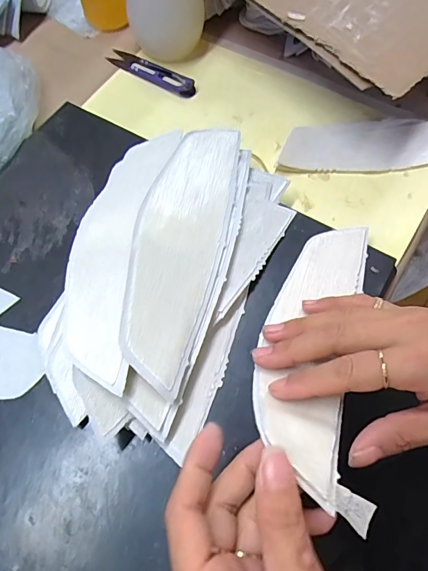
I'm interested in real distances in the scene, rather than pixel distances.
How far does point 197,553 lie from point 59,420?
13.1 centimetres

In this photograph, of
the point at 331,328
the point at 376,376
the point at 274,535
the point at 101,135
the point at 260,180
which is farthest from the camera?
the point at 101,135

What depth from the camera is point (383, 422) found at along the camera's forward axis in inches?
8.91

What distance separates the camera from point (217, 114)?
39.6cm

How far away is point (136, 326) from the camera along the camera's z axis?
0.24 meters

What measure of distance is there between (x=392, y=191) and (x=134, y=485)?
0.30 meters

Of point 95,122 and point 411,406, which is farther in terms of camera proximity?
point 95,122

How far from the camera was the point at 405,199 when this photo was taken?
35.4 cm

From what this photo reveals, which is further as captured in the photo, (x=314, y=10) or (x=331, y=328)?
(x=314, y=10)

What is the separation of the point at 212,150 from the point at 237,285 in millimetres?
103

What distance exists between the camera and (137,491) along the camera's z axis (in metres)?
0.25

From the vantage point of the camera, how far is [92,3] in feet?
1.39

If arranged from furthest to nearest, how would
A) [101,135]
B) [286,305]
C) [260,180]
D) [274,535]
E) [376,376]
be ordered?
[101,135], [260,180], [286,305], [376,376], [274,535]

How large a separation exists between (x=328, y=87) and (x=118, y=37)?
0.704 feet

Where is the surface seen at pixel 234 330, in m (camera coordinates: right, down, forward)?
(0.014, 0.030, 0.285)

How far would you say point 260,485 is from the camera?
0.612 ft

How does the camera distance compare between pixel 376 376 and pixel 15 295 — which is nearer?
pixel 376 376

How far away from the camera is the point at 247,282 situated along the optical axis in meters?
0.29

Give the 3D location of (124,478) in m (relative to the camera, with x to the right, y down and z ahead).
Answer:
(-0.053, 0.114, 0.253)

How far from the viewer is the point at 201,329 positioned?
26.2 cm

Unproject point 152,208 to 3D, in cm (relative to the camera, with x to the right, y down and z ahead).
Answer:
(-3.9, -4.9, 27.4)

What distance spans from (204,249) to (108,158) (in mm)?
133

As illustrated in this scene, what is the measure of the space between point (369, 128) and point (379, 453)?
0.28 meters
